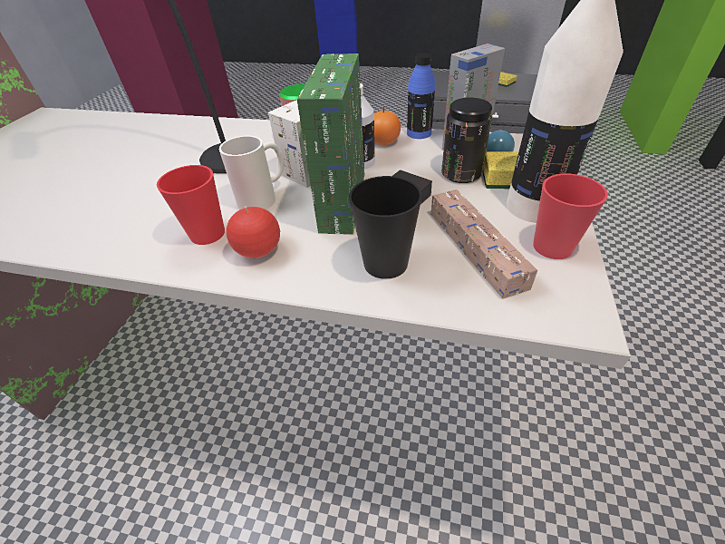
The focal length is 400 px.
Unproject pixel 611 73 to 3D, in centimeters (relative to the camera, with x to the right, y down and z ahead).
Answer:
(29.6, -23.5, 47.0)

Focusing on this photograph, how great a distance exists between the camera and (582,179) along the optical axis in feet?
1.732

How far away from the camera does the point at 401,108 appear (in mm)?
2726

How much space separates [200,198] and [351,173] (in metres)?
0.215

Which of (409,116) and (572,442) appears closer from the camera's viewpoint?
(409,116)

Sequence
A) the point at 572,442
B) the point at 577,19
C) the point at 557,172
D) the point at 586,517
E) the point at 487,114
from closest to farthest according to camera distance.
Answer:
the point at 577,19
the point at 557,172
the point at 487,114
the point at 586,517
the point at 572,442

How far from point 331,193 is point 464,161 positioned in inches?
9.93

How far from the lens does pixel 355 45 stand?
2.419 metres

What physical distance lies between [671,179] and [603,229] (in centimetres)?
62.0

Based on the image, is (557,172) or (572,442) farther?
(572,442)

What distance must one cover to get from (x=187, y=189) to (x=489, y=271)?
0.463 m

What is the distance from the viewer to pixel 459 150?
66.0 centimetres

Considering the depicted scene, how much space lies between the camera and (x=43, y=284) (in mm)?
1139

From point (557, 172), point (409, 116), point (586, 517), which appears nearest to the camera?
point (557, 172)

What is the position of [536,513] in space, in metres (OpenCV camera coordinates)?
(0.421, 0.586, 0.959)

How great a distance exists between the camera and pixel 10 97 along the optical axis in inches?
39.22

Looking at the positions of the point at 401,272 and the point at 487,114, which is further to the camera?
the point at 487,114

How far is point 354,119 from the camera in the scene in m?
0.581

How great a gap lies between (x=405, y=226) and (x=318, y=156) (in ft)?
0.517

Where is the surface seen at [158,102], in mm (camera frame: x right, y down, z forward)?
(-953, -792, 1844)

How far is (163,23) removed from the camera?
1.660 meters

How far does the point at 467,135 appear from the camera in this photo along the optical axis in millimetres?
638

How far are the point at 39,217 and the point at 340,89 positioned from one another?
0.589 m
